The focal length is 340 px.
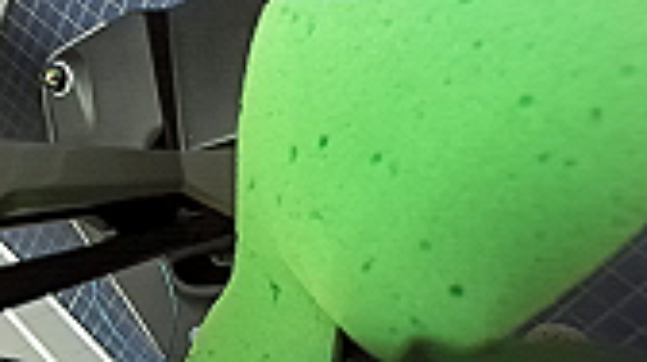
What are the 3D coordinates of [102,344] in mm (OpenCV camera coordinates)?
(-595, 451, 937)

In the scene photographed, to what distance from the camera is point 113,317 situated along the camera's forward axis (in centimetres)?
91.2

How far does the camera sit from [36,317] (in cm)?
94.9

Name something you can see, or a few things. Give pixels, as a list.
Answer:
- sponge (433, 163)

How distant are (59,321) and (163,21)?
0.908 m

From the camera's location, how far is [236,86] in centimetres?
46.7

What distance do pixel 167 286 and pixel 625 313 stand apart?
0.732 metres

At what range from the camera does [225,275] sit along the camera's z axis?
44.8cm

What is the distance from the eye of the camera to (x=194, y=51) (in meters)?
0.496

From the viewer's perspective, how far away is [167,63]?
0.503 metres

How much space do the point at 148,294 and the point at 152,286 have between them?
0.014m

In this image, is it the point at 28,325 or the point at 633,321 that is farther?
the point at 28,325

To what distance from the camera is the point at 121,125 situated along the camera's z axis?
1.615ft

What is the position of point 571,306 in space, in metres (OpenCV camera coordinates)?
(0.447, 0.212, 0.579)

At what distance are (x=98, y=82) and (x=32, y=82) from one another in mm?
634

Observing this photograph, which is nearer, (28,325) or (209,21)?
(209,21)

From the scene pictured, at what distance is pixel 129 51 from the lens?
0.491 meters
